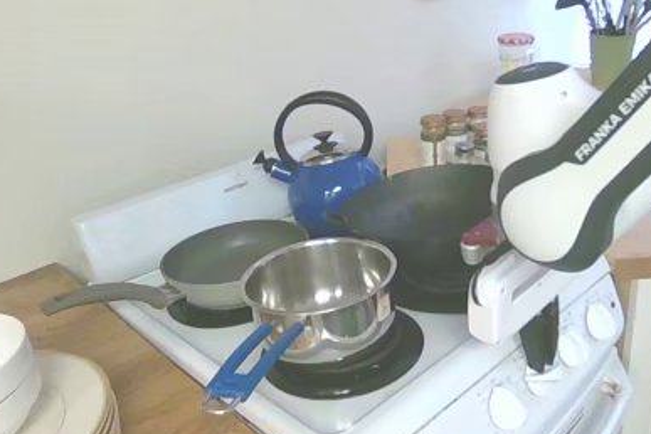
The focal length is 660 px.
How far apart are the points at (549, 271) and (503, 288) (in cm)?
8.0
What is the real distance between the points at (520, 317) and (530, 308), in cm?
1.7
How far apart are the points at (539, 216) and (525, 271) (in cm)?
16.8
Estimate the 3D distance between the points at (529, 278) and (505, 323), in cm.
5.3
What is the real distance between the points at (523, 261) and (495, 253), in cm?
3.4
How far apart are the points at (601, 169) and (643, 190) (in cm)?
8.2
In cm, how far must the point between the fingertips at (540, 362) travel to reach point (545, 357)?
2.0
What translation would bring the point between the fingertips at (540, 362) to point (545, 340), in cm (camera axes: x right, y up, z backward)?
-0.1, 3.1, 2.7
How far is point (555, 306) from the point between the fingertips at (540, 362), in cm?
7.5
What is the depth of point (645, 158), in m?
0.438
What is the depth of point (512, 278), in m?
0.636
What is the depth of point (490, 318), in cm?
63.5
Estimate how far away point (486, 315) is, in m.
0.636
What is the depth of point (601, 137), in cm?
45.2
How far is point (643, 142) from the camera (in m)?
0.436
